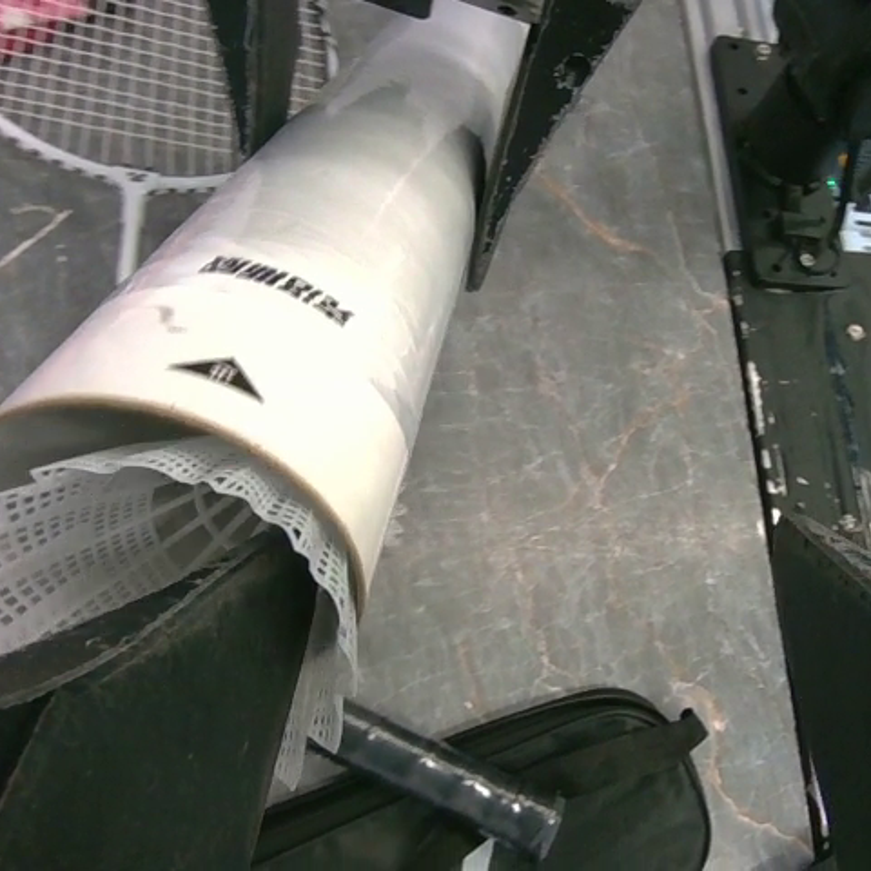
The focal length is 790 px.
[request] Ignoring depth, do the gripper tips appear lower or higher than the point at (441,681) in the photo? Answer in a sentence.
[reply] The gripper tips are higher in the photo.
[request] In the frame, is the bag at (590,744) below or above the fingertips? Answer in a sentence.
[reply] In the frame, the bag at (590,744) is below the fingertips.
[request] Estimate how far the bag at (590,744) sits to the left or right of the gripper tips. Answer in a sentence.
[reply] With respect to the gripper tips, the lateral displacement of the bag is 1.9 cm right.
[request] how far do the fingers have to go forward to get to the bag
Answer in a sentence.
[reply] The gripper's remaining advance to be level with the bag is 3.8 cm.
